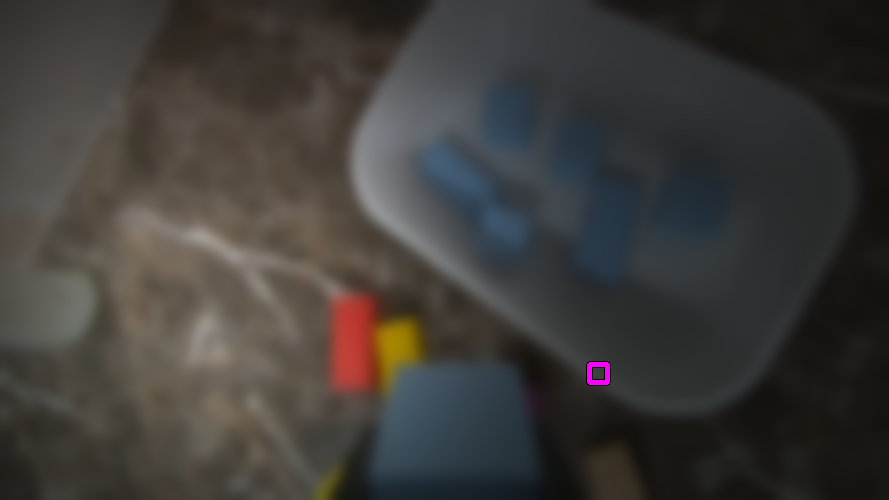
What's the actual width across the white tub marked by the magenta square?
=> 6.5 inches
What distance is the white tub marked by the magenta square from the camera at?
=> 7.7 inches
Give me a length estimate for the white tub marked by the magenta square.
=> 9.7 inches
